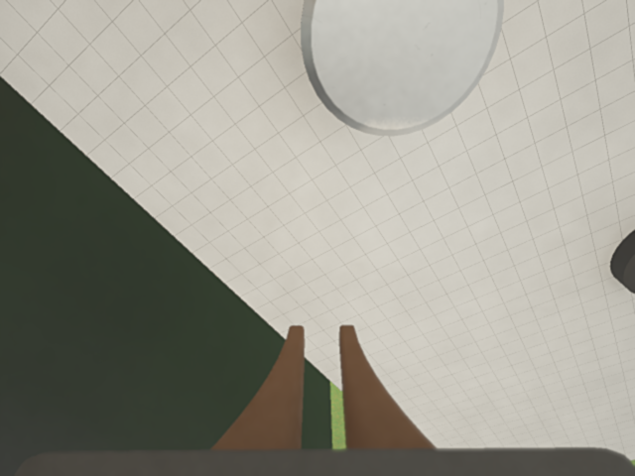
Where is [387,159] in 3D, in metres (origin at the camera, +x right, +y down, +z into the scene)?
(0.055, -0.062, 0.260)

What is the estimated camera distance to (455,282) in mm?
332

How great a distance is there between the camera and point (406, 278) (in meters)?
0.329

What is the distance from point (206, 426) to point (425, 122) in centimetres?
62.6

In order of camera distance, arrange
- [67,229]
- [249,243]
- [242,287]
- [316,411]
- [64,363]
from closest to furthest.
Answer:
1. [249,243]
2. [242,287]
3. [64,363]
4. [67,229]
5. [316,411]

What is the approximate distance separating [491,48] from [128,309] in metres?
0.604

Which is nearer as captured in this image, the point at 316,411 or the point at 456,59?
the point at 456,59

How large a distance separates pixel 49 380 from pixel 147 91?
1.304 ft

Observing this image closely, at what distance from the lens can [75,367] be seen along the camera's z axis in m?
0.445

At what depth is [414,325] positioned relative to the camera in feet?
1.207

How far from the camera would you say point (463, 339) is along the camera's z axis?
381 mm

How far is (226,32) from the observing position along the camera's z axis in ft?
0.696

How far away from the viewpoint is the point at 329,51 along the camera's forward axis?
122mm

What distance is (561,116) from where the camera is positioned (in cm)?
24.1

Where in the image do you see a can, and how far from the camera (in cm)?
[397, 58], 12.3 cm

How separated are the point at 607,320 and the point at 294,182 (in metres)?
0.376

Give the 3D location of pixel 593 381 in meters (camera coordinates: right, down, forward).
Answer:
(0.357, 0.185, 0.427)

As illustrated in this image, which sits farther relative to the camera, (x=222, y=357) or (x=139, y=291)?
(x=222, y=357)
